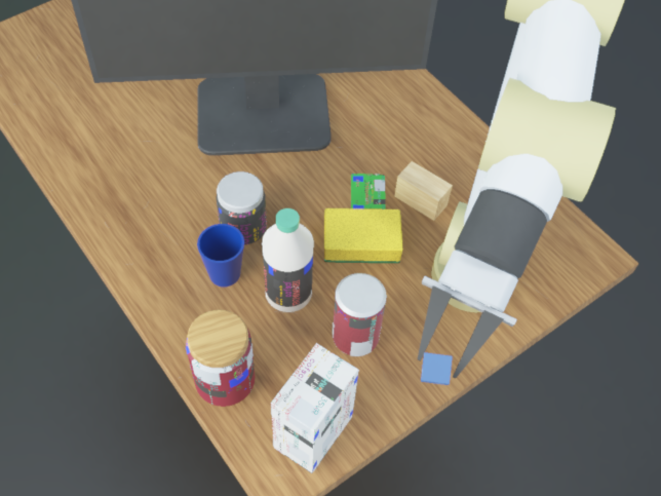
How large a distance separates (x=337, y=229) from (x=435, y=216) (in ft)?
0.54

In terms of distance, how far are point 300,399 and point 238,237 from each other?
0.30m

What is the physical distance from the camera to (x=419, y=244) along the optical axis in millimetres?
1286

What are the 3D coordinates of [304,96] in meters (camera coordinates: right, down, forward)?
(-0.045, -0.259, 1.432)

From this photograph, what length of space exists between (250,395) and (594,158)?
590mm

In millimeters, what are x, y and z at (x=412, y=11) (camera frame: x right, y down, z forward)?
(121, -351, 1251)

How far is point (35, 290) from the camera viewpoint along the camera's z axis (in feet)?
6.70

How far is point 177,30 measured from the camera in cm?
124.1

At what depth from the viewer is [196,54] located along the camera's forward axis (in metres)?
1.28

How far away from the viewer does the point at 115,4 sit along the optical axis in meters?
1.19

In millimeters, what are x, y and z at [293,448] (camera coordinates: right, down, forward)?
(-47, 250, 1056)

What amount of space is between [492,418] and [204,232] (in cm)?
98.3

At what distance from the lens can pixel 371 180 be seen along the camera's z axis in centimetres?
134.9

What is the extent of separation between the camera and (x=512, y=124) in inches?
30.00

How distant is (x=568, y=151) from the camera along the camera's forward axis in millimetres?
755

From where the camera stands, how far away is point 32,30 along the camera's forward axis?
151.3 centimetres

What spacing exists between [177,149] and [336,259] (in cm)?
33.6
